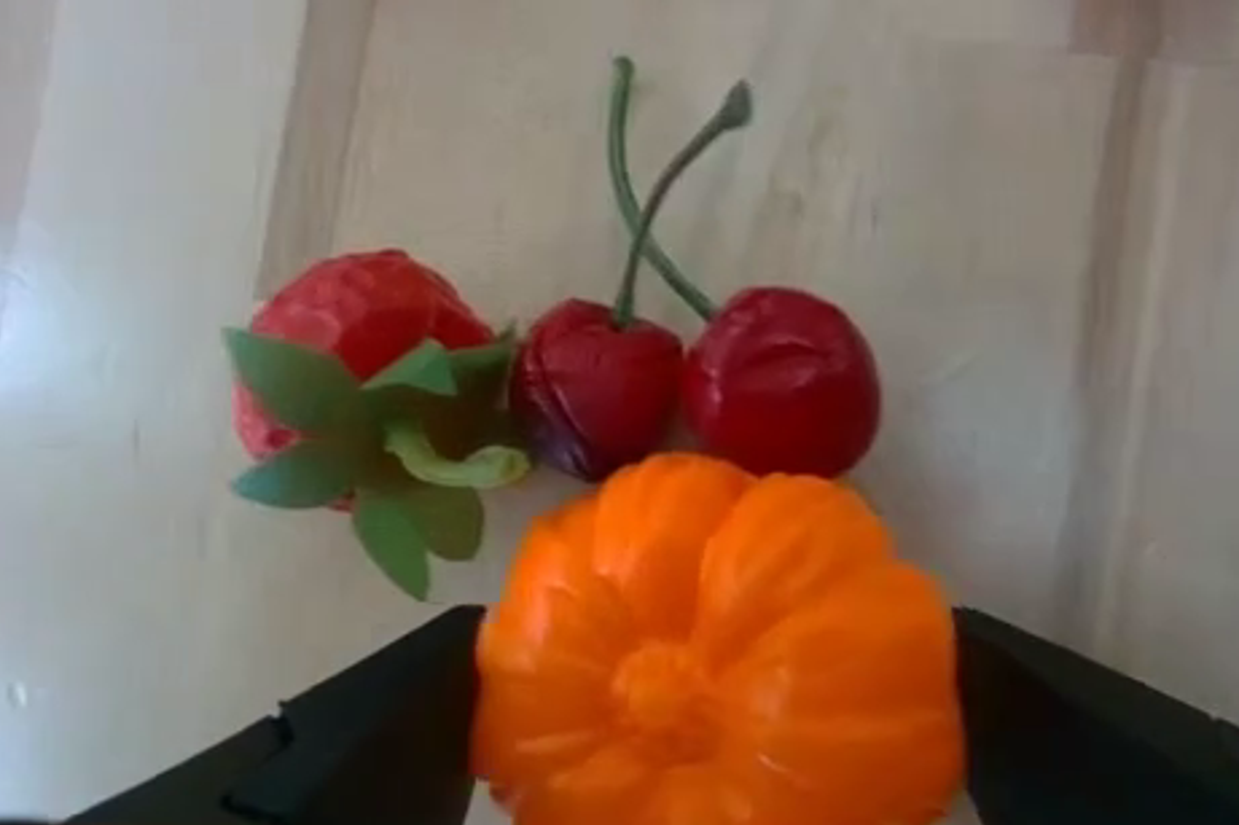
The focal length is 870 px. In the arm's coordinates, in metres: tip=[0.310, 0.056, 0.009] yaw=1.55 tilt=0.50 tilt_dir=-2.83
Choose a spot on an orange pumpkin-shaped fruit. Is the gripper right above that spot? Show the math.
Orange pumpkin-shaped fruit: pixel (721, 724)
Spot straight below the gripper: (716, 643)
Error right in the picture ≈ 0.002 m
Error up in the picture ≈ -0.007 m
Picture right, in the arm's axes = (cos(yaw), sin(yaw)) = (cos(1.55), sin(1.55)) = (0.021, 1.000)
Picture up, in the arm's axes = (-sin(yaw), cos(yaw)) = (-1.000, 0.021)
Move = error right × picture right + error up × picture up = 0.002 × (0.021, 1.000) + (-0.007) × (-1.000, 0.021) = (0.007, 0.002) m
New position = tip + move = (0.310, 0.056) + (0.007, 0.002) = (0.317, 0.058) m
Distance to move = √(0.007² + 0.002²) = 0.007 m
Lined up (within 0.02 m)? 0.007 < 0.02, so yes
